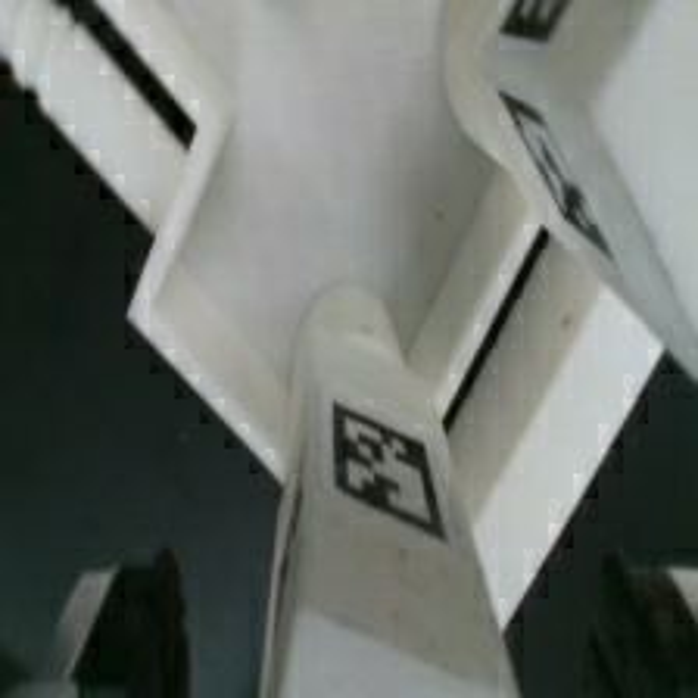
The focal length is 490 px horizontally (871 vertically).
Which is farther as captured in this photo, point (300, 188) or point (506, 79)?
point (300, 188)

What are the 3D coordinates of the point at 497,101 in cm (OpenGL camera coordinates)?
(2.8, 2.6, -9.6)

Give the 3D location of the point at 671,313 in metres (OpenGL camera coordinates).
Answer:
(0.042, 0.002, -0.065)

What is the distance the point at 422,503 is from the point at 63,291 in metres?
0.11

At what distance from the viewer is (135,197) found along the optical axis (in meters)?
0.12

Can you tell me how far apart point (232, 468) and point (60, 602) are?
63mm

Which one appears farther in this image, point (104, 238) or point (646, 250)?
point (104, 238)

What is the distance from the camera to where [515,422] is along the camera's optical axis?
0.453 feet

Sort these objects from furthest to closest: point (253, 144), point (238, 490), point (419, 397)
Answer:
point (238, 490), point (253, 144), point (419, 397)

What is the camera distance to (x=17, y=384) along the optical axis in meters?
0.15

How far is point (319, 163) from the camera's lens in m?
0.14

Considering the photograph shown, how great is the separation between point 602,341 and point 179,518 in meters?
0.13

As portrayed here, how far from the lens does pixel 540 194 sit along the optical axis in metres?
0.10

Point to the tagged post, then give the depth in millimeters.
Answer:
(381, 468), 91 millimeters

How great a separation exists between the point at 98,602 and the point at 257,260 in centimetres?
8.0

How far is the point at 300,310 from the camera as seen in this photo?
149 millimetres

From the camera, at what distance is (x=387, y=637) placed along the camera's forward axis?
6.5cm

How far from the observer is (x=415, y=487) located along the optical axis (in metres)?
0.09
